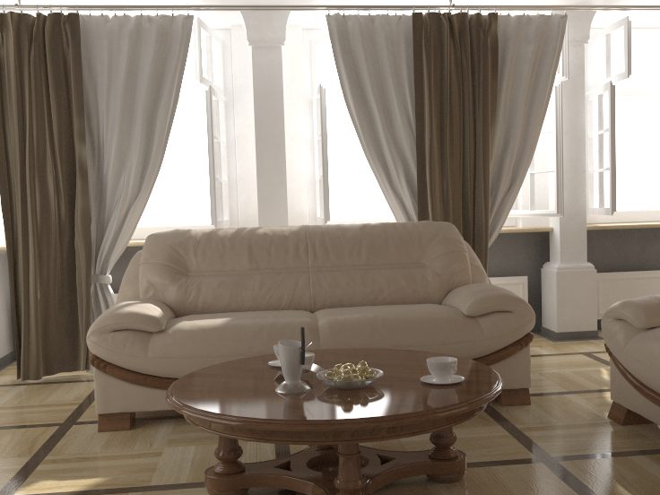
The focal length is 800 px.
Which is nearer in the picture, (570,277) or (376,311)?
(376,311)

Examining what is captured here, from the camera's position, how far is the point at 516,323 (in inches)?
149

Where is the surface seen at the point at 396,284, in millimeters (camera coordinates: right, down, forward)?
(359, 200, 4250)

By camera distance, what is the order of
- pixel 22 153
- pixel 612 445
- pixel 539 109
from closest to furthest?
pixel 612 445 → pixel 22 153 → pixel 539 109

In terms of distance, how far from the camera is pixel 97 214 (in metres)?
5.03

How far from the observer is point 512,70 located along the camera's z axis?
5.17 meters

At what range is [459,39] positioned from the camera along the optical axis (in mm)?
5055

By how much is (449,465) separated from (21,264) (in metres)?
3.16

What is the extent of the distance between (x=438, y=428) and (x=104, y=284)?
10.4ft

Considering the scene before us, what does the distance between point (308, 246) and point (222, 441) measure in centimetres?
174

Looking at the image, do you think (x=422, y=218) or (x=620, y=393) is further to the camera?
(x=422, y=218)

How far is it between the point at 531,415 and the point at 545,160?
2782 mm

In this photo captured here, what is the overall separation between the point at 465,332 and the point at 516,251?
2.33 m

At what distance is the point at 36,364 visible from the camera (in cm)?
485

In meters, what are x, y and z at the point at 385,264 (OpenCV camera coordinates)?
(0.30, 0.10, 4.34)

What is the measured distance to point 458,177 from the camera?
201 inches

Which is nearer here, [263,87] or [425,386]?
[425,386]

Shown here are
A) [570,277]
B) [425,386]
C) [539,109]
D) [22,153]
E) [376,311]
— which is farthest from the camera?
[570,277]

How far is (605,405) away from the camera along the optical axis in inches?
148

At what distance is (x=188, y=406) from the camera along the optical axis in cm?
247

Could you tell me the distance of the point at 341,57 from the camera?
16.5 ft

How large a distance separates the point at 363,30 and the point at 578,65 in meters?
1.62

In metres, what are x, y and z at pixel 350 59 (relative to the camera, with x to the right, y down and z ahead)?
(0.13, -1.19, 5.07)
